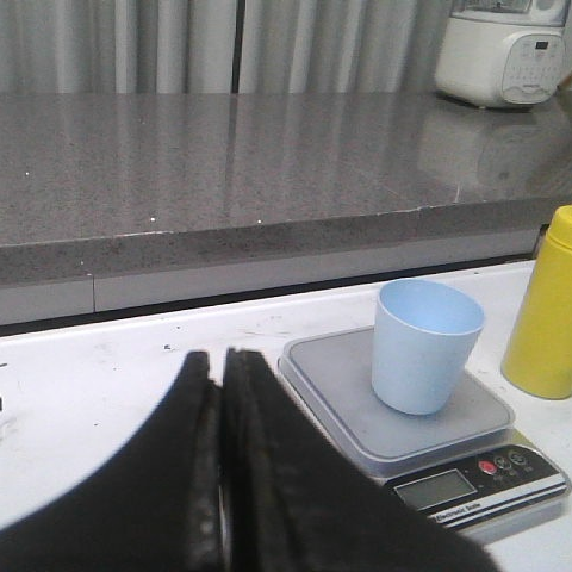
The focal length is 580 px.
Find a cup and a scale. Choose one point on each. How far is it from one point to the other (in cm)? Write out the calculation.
Cup: pixel (410, 348), depth ≈ 40.6 cm
Scale: pixel (458, 464), depth ≈ 42.3 cm
Difference in the image plane ≈ 9.4 cm
Depth difference = 42.3 - 40.6 = 1.7 cm
Straight-line distance = √(difference in the image plane² + depth difference²) = √(9.4² + 1.7²) = 9.6 cm
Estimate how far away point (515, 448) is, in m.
0.442
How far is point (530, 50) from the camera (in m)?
1.137
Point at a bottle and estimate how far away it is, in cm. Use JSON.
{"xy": [561, 316], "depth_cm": 49.3}
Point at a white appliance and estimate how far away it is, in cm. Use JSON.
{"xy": [503, 50], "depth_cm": 113.0}
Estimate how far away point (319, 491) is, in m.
0.070
